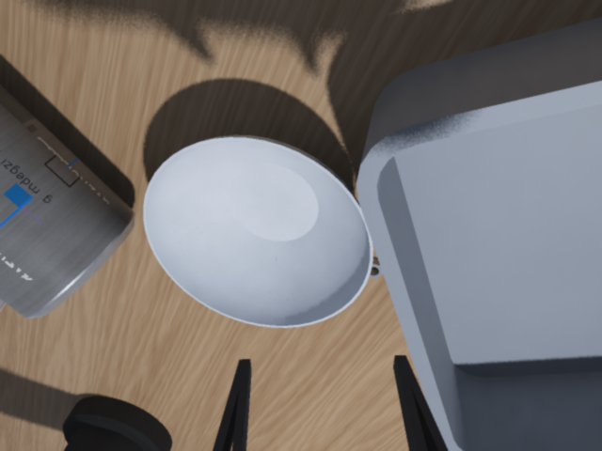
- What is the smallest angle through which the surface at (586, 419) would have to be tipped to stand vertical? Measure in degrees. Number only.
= 0
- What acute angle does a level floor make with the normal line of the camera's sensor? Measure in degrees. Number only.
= 52
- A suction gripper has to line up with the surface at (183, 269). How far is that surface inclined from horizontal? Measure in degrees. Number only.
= 62
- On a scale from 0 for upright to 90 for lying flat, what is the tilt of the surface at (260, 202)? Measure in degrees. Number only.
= 90
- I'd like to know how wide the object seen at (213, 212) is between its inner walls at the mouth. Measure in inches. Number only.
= 4
